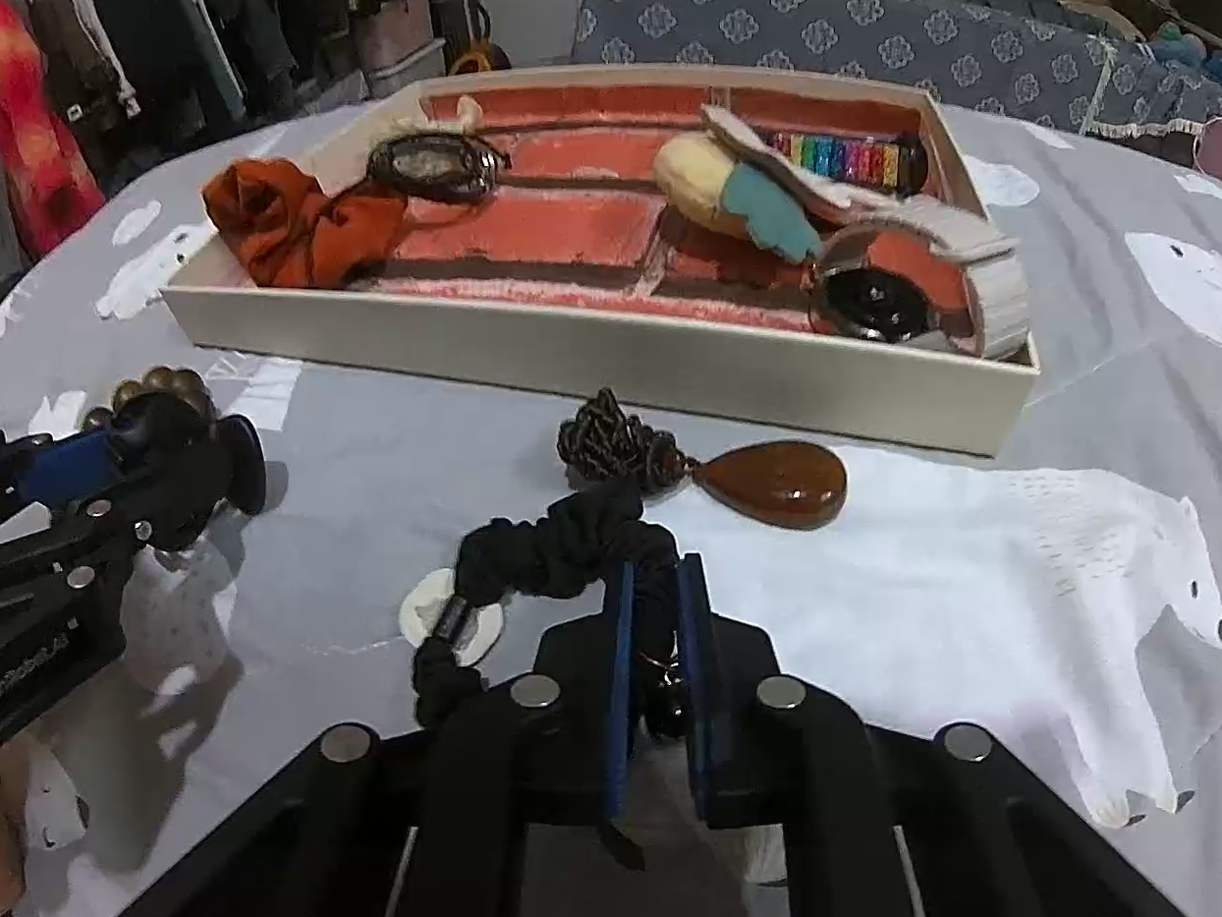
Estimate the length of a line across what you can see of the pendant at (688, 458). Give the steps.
Physical size ≈ 7.3 cm
Opposite edges: (562, 425), (844, 499)
Size in pixels = √((844 - 562)² + (499 - 425)²) = 292 px
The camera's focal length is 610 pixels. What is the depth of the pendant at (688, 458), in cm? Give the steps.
Distance = focal length × physical size / size in pixels = 610 × 7.3 / 292 = 15.2 cm
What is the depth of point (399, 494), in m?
0.162
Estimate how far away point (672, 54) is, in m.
1.171
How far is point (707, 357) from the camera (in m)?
0.155
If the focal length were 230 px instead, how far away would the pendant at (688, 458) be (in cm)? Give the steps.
Distance = focal length × physical size / size in pixels = 230 × 7.3 / 292 = 5.8 cm
